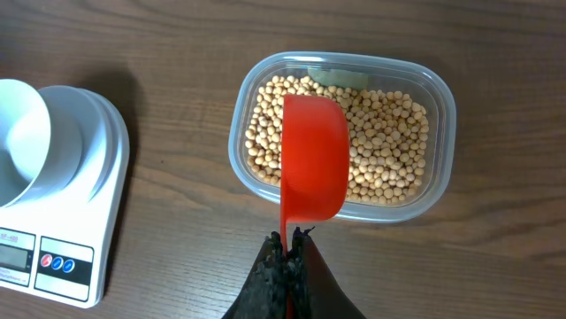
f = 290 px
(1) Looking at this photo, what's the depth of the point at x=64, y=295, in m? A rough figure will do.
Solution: 0.29 metres
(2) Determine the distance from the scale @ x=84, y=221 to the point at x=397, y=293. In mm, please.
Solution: 308 millimetres
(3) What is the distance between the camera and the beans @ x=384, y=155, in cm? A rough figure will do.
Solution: 22 centimetres
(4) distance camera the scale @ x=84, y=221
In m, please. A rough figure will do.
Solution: 0.29 metres
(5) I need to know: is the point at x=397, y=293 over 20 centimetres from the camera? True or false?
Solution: true
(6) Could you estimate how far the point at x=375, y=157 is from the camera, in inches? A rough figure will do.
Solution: 9 inches
